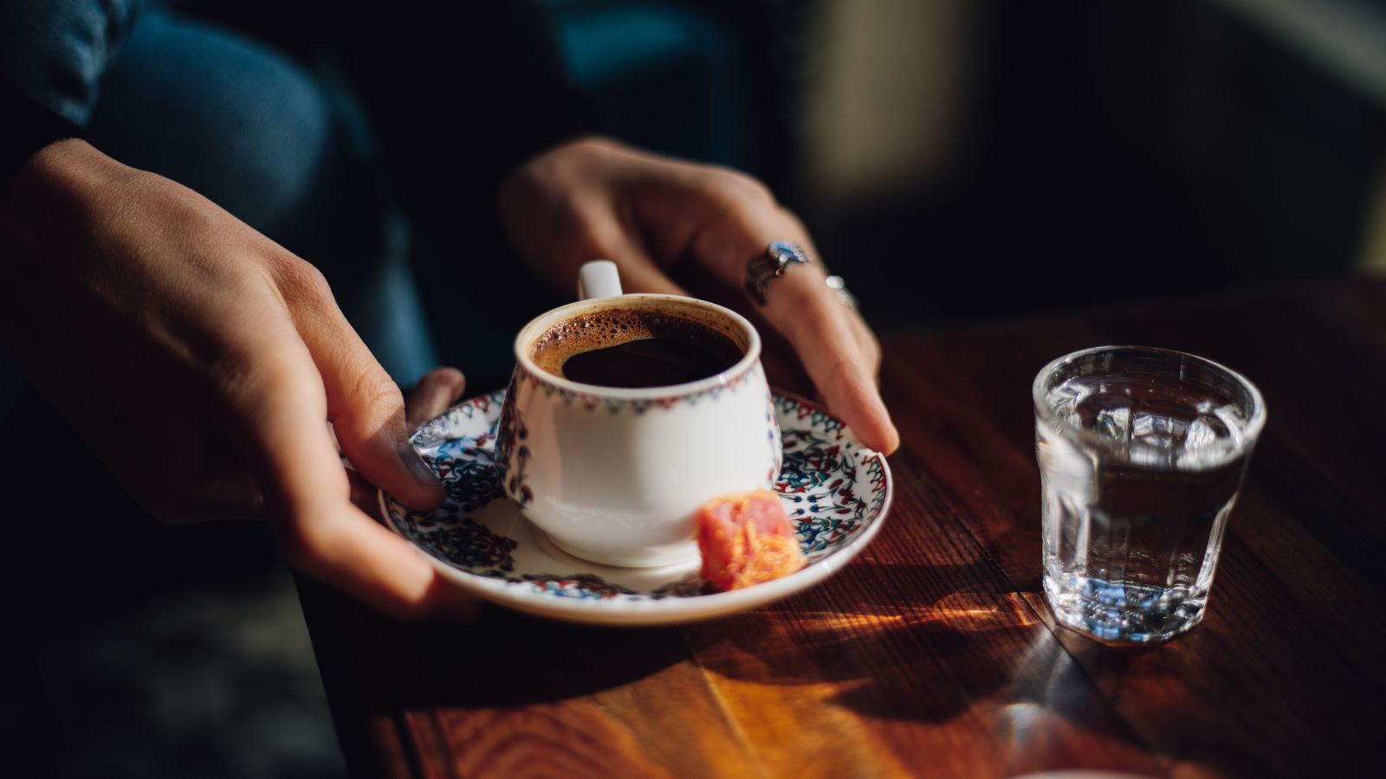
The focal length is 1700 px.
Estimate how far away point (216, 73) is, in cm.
54.6
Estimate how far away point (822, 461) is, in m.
0.44
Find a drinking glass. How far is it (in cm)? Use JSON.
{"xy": [1138, 486], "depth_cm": 38.5}
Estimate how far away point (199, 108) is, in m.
0.53
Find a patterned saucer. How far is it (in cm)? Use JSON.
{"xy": [634, 595], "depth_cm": 38.9}
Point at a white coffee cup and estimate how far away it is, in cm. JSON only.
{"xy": [632, 438], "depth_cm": 38.0}
